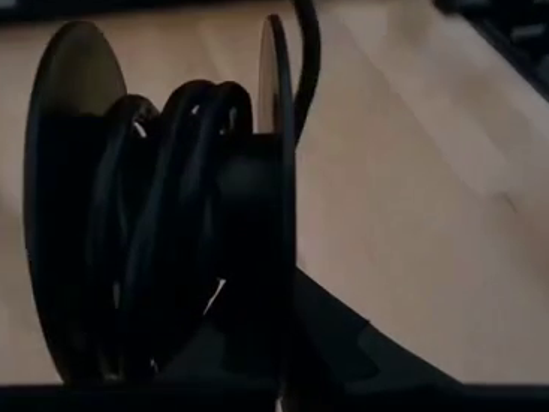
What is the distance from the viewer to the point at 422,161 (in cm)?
34.7

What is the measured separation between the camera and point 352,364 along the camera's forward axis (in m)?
0.064

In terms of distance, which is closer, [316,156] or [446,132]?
[316,156]

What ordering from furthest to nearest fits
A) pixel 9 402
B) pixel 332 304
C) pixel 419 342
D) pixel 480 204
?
pixel 480 204 → pixel 419 342 → pixel 332 304 → pixel 9 402

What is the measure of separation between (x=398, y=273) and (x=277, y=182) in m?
0.215

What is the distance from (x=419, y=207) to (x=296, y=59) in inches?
6.42

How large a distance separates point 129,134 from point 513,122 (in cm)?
36.4

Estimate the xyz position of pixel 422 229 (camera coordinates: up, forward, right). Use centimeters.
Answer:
(-1.5, 31.0, 9.0)

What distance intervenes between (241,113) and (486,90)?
359 millimetres

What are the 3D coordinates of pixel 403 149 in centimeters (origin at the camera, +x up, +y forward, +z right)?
(4.0, 35.2, 9.0)

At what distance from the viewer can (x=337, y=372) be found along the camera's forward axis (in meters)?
0.063

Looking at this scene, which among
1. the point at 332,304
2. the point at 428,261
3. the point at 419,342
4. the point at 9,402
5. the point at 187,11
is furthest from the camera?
the point at 187,11

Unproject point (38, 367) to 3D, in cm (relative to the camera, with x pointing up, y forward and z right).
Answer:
(-7.8, 22.4, -11.4)

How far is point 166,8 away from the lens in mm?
417

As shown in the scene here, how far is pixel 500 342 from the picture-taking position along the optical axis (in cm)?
27.1

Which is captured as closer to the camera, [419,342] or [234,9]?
[419,342]

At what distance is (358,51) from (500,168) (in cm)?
15.0

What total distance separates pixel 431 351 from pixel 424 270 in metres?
0.049

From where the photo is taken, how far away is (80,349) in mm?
90

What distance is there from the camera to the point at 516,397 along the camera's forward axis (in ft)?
0.124

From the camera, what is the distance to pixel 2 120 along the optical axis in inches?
12.41

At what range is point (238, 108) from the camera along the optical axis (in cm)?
10.3

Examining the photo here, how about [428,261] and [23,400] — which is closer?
[23,400]
